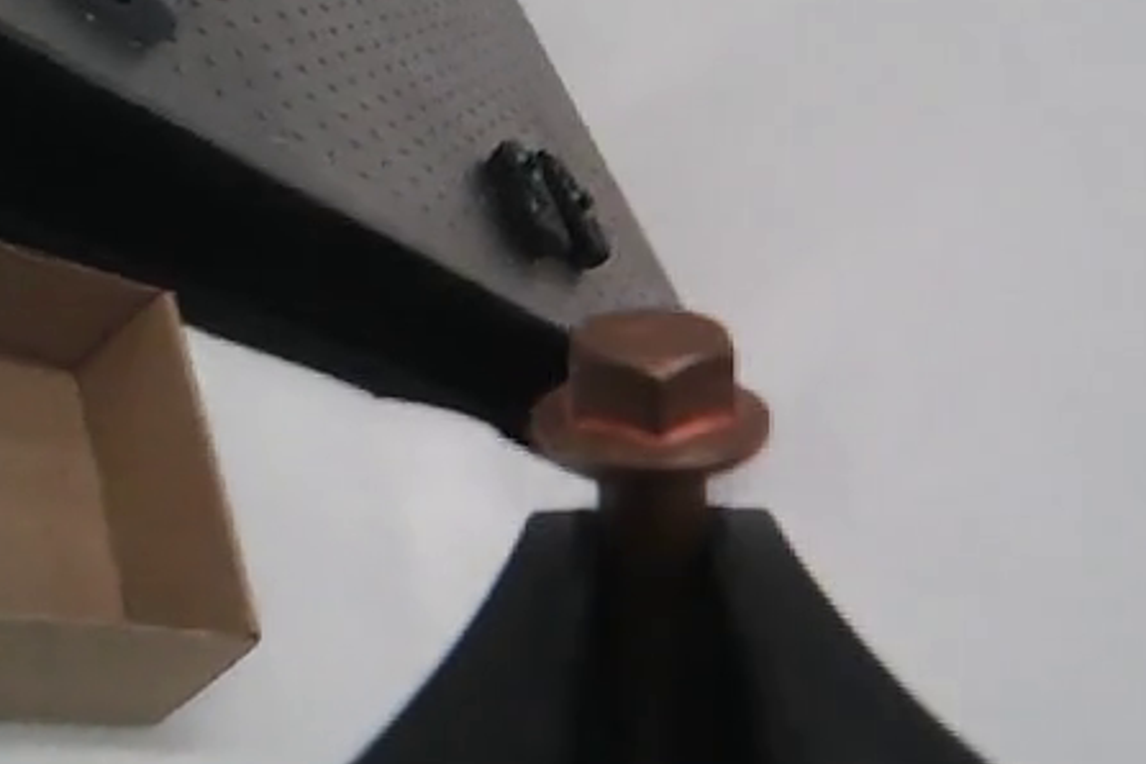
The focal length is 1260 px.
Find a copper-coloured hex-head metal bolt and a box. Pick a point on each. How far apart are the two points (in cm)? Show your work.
Copper-coloured hex-head metal bolt: at (649, 414), depth ≈ 10.1 cm
Box: at (24, 547), depth ≈ 41.0 cm
Difference in the image plane ≈ 21.3 cm
Depth difference = 41.0 − 10.1 = 30.9 cm
Straight-line distance = √(difference in the image plane² + depth difference²) = √(21.3² + 30.9²) = 37.5 cm
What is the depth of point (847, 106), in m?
0.99
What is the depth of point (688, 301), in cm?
102.9
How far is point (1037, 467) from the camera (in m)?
0.82
